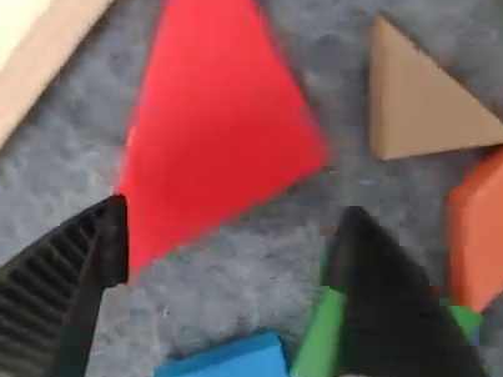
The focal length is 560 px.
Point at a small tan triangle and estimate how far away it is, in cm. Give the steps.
Position in the image: (422, 102)
Edge pixels: (376, 156), (449, 74)
Size in the image = sqrt((449 - 376)**2 + (156 - 74)**2) = 110 px
True size ~ 2.5 cm
Distance = focal length * true size / size in the image = 560 * 2.5 / 110 = 12.7 cm
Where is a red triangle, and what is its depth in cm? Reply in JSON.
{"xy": [216, 90], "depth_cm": 13.3}
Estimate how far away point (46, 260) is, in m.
0.103
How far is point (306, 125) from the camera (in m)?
0.136
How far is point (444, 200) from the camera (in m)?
0.147
